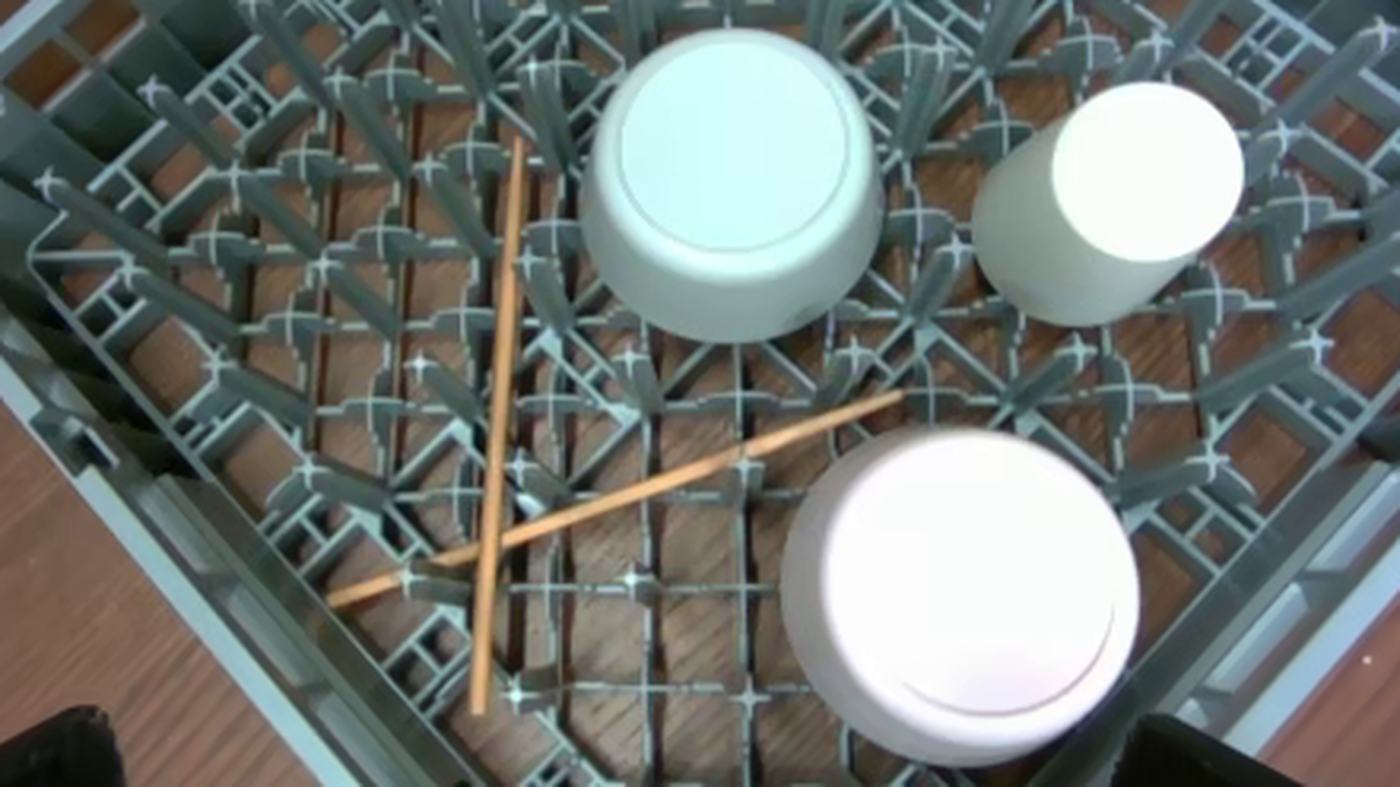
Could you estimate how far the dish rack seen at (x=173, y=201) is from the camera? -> about 46.8 centimetres
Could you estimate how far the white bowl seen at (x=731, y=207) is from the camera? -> about 35.6 centimetres
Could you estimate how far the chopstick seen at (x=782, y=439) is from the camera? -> about 38.1 centimetres
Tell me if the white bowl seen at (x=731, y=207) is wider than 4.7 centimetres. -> yes
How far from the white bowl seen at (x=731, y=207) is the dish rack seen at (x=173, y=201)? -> about 26.7 centimetres
